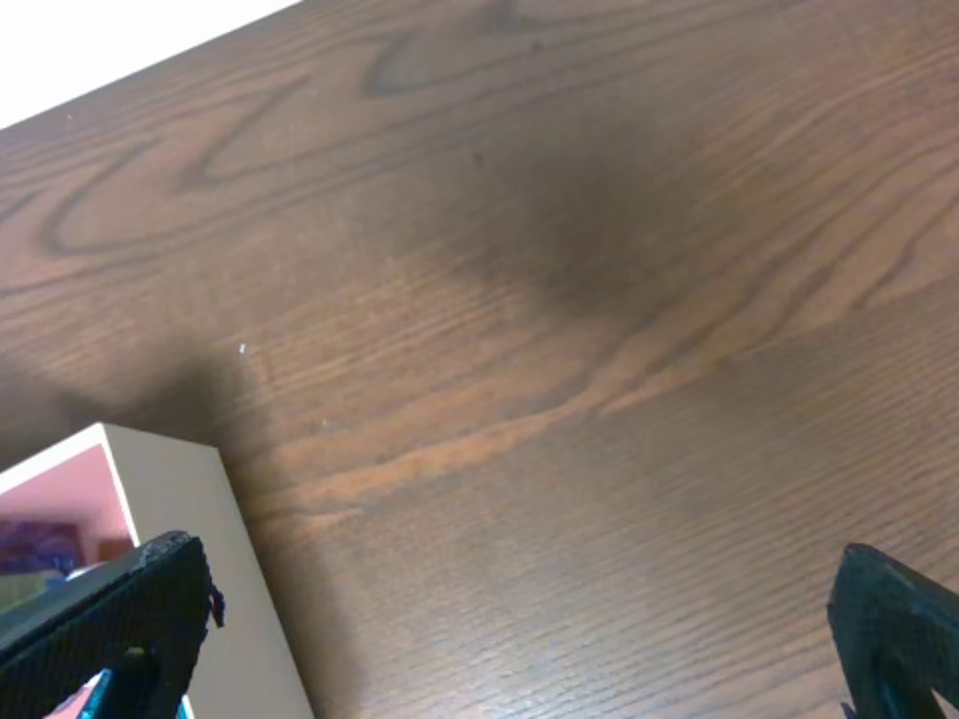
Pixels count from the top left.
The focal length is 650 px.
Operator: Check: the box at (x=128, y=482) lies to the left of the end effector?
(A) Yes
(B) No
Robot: (A) Yes
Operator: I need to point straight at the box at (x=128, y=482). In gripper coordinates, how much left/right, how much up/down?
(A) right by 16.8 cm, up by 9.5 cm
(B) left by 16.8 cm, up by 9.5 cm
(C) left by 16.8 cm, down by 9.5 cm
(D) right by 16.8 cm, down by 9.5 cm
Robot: (C) left by 16.8 cm, down by 9.5 cm
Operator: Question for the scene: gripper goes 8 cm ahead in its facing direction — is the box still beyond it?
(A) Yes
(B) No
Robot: (A) Yes
